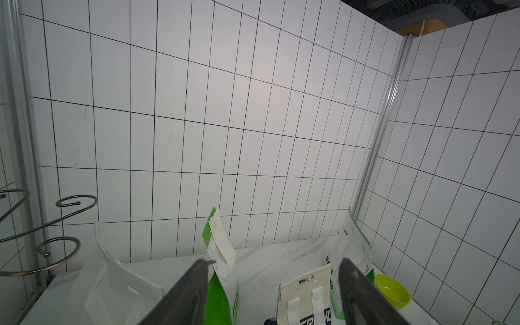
Question: Which way is the plain white bag near [112, 297] from the gripper, left or right?
Answer: Left

Question: Which way is the lined receipt near [223, 243] from the gripper, left or right?
Answer: Left

Question: How far above or below the gripper's pointing line does the plain white bag near [112, 297] sit in the in-hand camera (meters)?
Answer: 0.249 m down

Question: How far in front of the tool tip does the lined receipt near [223, 243] sit along the gripper's axis, ignoring sideways offset (meters)?
Answer: Approx. 0.268 m

Question: Still short of the plain white bag near [112, 297] after the jaws advance 0.06 m straight ahead?
Answer: Yes

